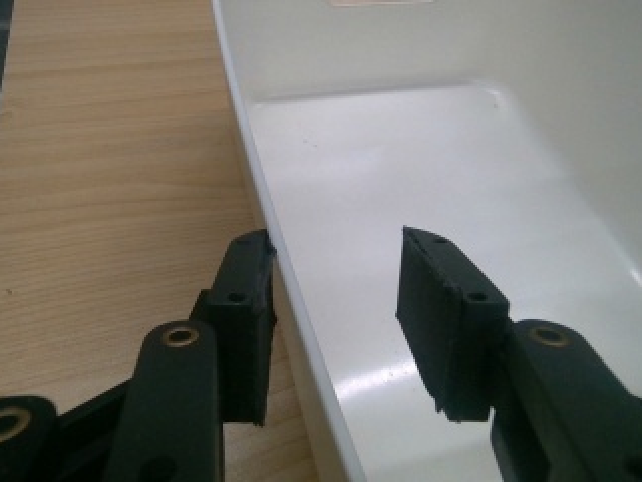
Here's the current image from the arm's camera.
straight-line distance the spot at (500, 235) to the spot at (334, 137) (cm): 10.4
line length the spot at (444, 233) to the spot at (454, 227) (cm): 0.7
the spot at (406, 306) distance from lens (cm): 10.1
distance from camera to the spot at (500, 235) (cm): 22.6
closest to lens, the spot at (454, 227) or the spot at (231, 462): spot at (231, 462)
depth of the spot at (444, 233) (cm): 22.3
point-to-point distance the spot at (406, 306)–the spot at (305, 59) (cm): 19.3
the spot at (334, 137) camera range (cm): 25.0
